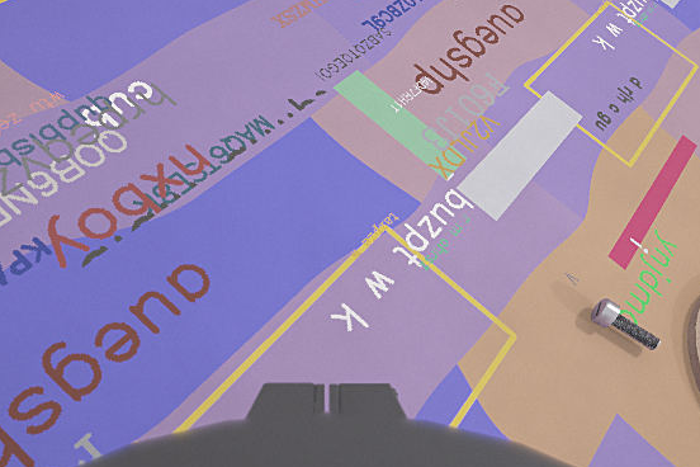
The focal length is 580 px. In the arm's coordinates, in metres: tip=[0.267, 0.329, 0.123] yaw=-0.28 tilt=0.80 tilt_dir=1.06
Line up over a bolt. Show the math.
Bolt: at (611, 317)
Going straight down, the gripper lands at: (276, 462)
Error right in the picture ≈ 0.112 m
Error up in the picture ≈ 0.050 m
Picture right, in the arm's axes = (cos(yaw), sin(yaw)) = (cos(-0.28), sin(-0.28)) = (0.961, -0.276)
Picture up, in the arm's axes = (-sin(yaw), cos(yaw)) = (0.276, 0.961)
Move = error right · picture right + error up · picture up = 0.112 · (0.961, -0.276) + 0.050 · (0.276, 0.961) = (0.121, 0.017) m
New position = tip + move = (0.267, 0.329) + (0.121, 0.017) = (0.388, 0.346) m
Distance to move = √(0.121² + 0.017²) = 0.122 m
Lined up before moving (within 0.02 m)? 0.122 ≥ 0.02, so no
